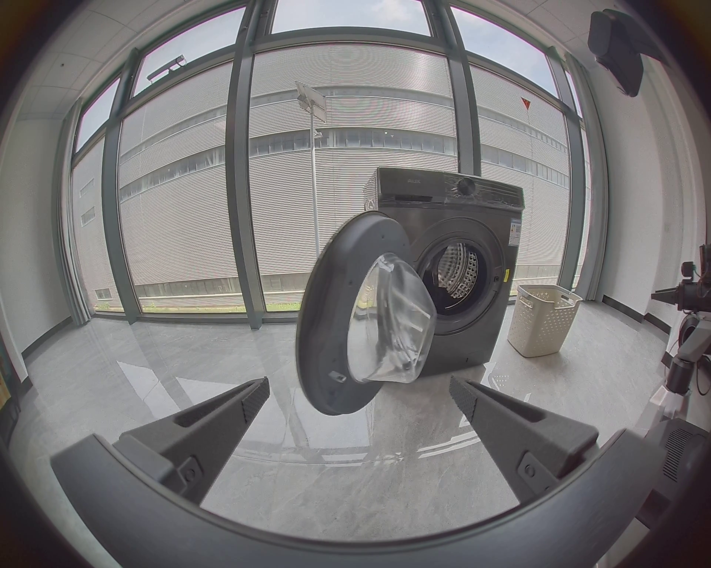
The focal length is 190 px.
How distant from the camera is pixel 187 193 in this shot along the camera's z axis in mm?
1025

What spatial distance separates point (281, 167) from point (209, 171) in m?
0.521

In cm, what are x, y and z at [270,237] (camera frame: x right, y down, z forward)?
(-55.7, -30.4, 120.2)

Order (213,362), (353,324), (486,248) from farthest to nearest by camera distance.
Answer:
1. (213,362)
2. (486,248)
3. (353,324)

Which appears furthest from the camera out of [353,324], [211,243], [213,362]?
[211,243]

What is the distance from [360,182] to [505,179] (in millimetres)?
1090

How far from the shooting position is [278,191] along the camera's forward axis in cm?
111.0

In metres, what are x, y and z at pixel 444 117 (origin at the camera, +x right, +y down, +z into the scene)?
(0.622, -1.139, 0.988)

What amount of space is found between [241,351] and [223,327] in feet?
1.298

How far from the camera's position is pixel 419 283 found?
0.438m

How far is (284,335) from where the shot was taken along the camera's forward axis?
1168 mm

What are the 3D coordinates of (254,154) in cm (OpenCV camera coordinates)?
(-64.3, -83.3, 101.4)

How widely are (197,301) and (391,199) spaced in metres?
1.655

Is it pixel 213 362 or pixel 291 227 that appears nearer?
pixel 213 362

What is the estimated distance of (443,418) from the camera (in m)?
0.590

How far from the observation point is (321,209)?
1.167 metres

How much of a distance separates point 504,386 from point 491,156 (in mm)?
1440

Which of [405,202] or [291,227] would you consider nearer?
[405,202]

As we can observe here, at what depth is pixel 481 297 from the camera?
0.686m

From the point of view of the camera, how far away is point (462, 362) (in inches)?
30.94

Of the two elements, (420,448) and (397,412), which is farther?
(397,412)

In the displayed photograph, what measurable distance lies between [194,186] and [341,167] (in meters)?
1.044

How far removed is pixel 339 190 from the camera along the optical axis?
1.134m
